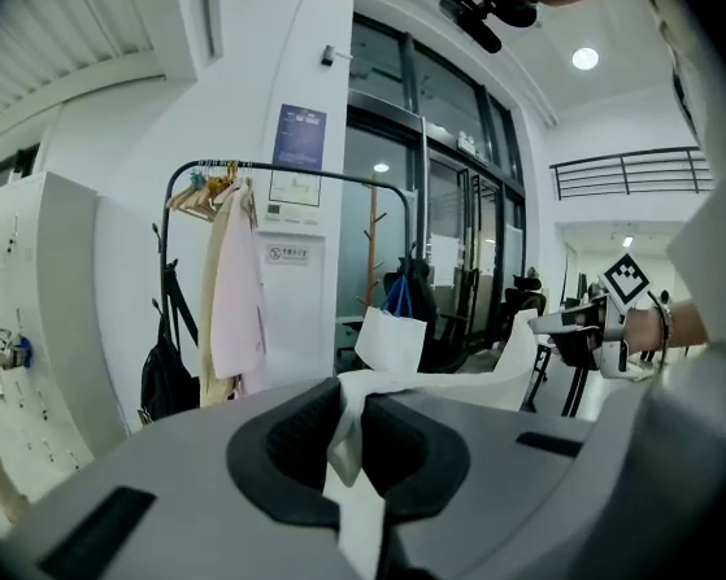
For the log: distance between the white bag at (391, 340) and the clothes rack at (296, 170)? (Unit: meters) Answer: 0.831 meters
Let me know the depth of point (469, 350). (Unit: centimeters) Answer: 259.6 centimeters
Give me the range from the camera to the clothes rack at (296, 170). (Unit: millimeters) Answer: 681 millimeters
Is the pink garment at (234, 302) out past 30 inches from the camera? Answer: no
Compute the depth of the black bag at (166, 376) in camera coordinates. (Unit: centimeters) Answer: 49.2 centimeters
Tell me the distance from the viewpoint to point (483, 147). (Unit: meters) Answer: 2.381 meters
